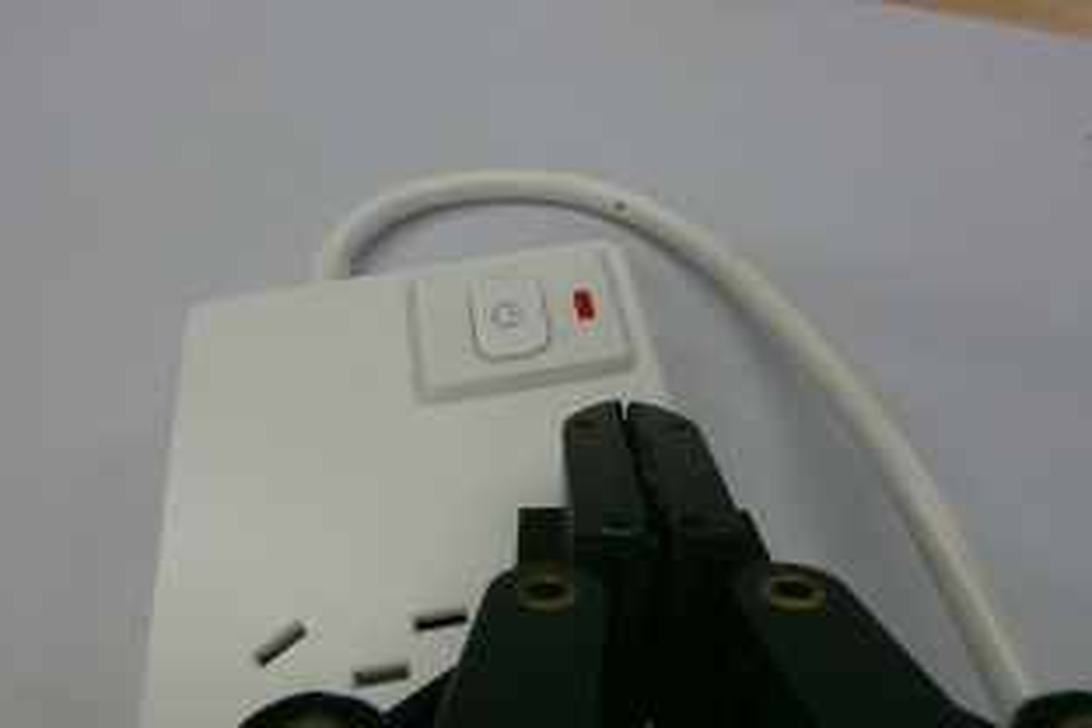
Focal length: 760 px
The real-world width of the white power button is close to 0.5 inches.
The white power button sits 5.2 inches from the camera.
